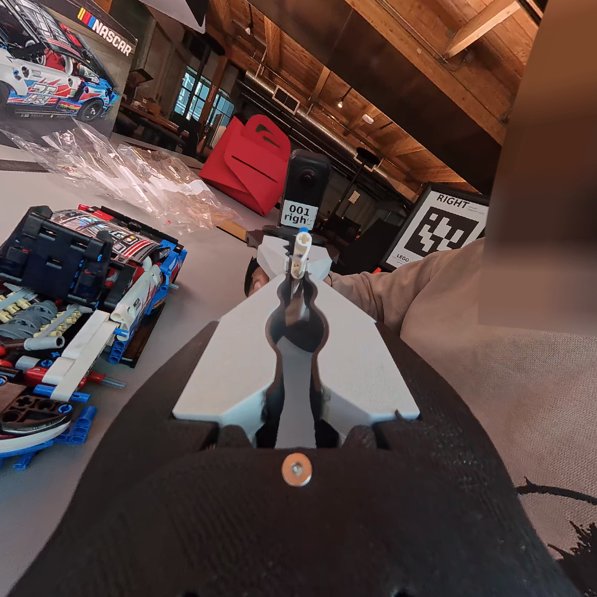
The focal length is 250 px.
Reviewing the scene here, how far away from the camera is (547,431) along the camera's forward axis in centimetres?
18.6

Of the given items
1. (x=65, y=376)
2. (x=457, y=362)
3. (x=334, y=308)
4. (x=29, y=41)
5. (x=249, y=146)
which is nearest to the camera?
(x=334, y=308)

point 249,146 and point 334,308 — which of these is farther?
point 249,146

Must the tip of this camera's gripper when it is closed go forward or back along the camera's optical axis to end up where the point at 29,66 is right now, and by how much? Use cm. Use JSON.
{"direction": "forward", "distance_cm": 22.8}

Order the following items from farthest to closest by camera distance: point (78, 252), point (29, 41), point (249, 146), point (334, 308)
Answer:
point (249, 146) → point (29, 41) → point (78, 252) → point (334, 308)

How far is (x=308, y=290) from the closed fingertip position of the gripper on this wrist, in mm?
33

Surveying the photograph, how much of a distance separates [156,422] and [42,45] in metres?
0.632

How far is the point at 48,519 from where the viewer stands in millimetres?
117

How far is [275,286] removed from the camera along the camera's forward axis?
117mm

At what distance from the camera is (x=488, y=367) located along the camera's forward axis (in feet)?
0.785

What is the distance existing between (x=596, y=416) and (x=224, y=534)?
25.7 cm

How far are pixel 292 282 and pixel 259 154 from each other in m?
0.966

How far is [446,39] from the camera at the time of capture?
304.9 cm

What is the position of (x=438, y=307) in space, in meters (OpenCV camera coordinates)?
(0.185, 0.011, 0.331)

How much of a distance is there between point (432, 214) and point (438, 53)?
382.1 cm

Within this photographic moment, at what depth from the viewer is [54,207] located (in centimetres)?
33.9

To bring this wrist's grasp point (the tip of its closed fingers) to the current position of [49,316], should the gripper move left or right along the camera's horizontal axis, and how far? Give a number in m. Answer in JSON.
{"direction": "left", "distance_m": 0.167}

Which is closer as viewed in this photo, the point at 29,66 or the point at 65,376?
the point at 65,376

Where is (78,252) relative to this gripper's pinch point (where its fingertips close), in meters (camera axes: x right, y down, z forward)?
(-0.142, -0.016, 0.009)

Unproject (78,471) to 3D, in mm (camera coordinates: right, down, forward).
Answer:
(-119, 94, 136)

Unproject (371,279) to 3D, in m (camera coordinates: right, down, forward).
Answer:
(0.139, -0.036, 0.475)

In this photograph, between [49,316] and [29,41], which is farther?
[29,41]

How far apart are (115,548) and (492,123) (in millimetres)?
4996

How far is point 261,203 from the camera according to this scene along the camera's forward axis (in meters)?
0.997

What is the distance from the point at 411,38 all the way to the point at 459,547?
4.575m

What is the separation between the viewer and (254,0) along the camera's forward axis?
3.410 metres

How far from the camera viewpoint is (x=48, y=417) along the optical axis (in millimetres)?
121
